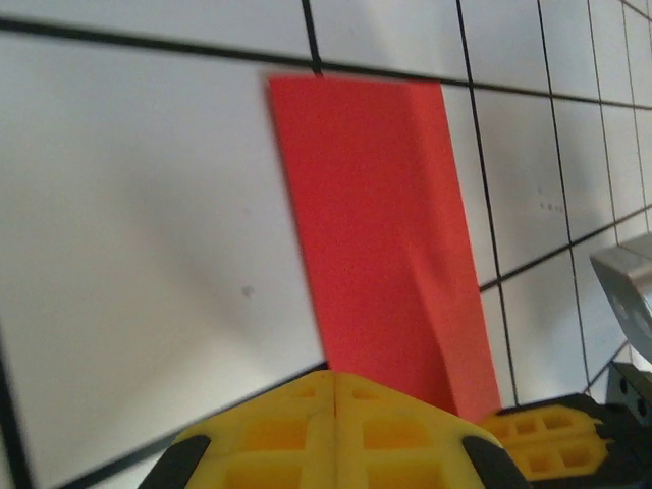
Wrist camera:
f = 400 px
For this image, is the camera closer to pixel (256, 78) or not, when compared with pixel (572, 233)? Reply YES or NO.
Answer: YES.
Of the two, pixel (58, 352) and pixel (634, 295), which is closest to the camera?
Answer: Pixel (58, 352) is the nearer one.
Now find how far pixel (256, 78) is from pixel (299, 292). [centimetres]
Answer: Around 6.7 cm.
What's the depth of pixel (96, 161) in this frame in centimetres?
Answer: Depth: 9.3 cm.
Give me the direct distance from pixel (572, 233) to pixel (96, 161). [centimetres]
Answer: That's roughly 28.5 cm.
I'd like the distance from the camera to pixel (299, 292). [centimetres]
Answer: That's 12.8 cm.
how far is pixel (634, 295) from pixel (167, 237) in real life
[centimetres]
Answer: It's about 14.7 cm.
